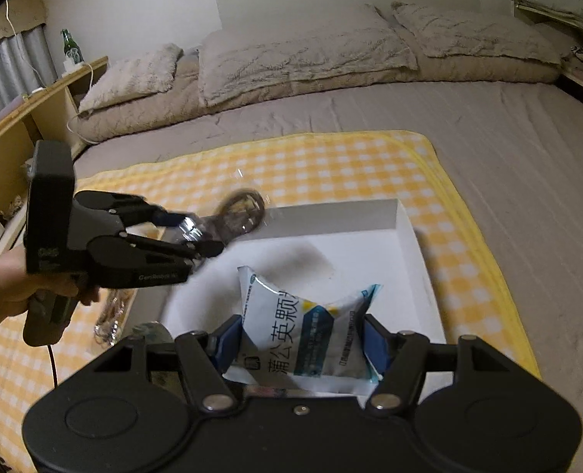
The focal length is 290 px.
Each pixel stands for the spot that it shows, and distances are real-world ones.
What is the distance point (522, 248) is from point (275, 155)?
0.451 metres

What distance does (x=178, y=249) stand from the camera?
0.754ft

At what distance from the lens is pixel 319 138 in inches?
21.87

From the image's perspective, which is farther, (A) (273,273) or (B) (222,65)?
(B) (222,65)

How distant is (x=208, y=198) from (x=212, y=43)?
0.733 metres

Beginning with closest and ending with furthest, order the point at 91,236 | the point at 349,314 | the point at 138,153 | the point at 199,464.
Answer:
the point at 199,464
the point at 349,314
the point at 91,236
the point at 138,153

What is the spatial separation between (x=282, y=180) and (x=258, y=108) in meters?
0.389

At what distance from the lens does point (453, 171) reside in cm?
42.5

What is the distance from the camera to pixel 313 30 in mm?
765

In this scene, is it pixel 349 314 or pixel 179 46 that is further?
pixel 179 46

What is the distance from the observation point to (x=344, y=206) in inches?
13.46

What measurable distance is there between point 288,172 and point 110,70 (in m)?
0.907

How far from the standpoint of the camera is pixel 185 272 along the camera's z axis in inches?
8.49

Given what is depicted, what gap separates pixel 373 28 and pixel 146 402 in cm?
103.3

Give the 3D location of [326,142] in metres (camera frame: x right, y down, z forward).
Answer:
(0.067, -0.185, 0.540)

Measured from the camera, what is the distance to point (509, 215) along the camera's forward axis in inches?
13.15

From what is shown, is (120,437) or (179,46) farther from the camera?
(179,46)

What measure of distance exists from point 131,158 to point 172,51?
1.746ft

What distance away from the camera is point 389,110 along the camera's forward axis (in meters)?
0.618

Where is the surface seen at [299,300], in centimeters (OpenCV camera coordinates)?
(0.3, 2.6, 11.6)

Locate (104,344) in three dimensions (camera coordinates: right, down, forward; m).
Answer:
(-0.248, 0.137, 0.298)

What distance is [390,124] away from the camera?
566 millimetres

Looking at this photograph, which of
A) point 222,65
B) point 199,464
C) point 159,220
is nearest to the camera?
point 199,464
